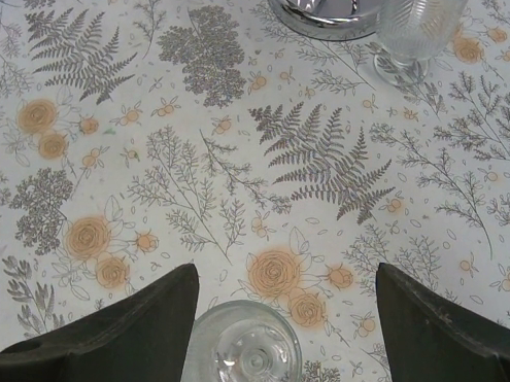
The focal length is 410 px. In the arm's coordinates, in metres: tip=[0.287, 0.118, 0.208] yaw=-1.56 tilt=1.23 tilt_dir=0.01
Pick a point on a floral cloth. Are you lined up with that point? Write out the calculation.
Floral cloth: at (153, 129)
Going straight down, the gripper lands at: (293, 327)
Gap right in the image ≈ -0.136 m
Gap up in the image ≈ 0.187 m
Image right, in the arm's axes = (cos(yaw), sin(yaw)) = (cos(-1.56), sin(-1.56)) = (0.011, -1.000)
Image up, in the arm's axes = (-sin(yaw), cos(yaw)) = (1.000, 0.011)
Move = gap right * image right + gap up * image up = -0.136 * (0.011, -1.000) + 0.187 * (1.000, 0.011) = (0.186, 0.138) m
Target = tip + move = (0.287, 0.118) + (0.186, 0.138) = (0.473, 0.256) m
Length of the move = sqrt(0.186^2 + 0.138^2) = 0.232 m
Lined up (within 0.02 m)? 0.232 >= 0.02, so no
